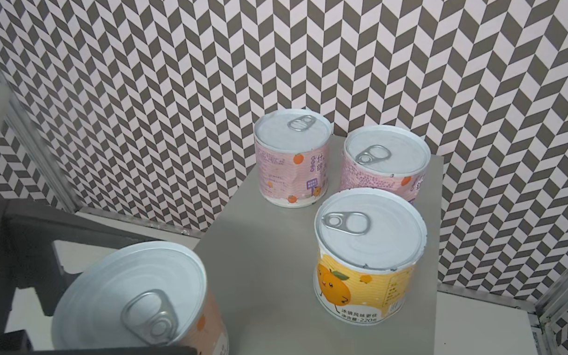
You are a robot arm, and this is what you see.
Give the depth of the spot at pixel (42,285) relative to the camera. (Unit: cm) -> It's roughly 17.5cm from the lens.
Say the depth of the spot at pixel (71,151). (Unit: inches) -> 31.1in from the camera.
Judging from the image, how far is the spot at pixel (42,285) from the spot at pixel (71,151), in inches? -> 28.6in
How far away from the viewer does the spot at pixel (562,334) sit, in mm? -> About 542mm from the camera.
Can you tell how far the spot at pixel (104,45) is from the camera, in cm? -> Estimated at 60.2cm.
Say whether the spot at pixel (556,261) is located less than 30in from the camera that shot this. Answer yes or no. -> yes
